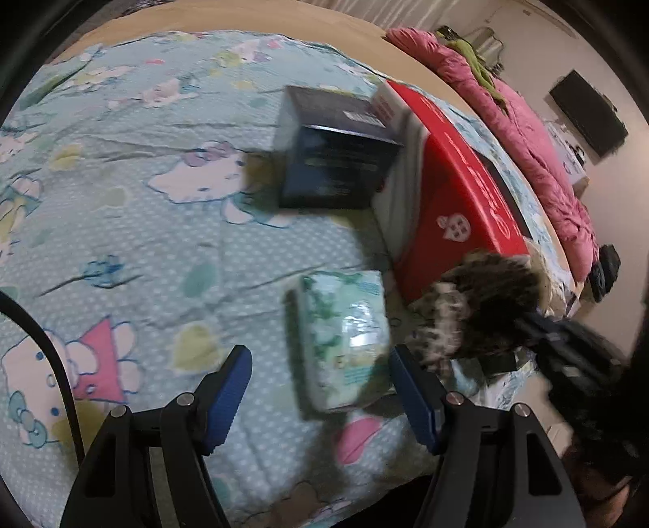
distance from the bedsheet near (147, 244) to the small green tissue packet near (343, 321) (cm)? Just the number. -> 12.2
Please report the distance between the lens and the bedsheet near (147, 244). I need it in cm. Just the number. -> 12.0
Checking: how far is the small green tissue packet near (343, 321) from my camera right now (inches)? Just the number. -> 4.8
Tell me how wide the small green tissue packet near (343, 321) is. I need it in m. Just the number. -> 0.046
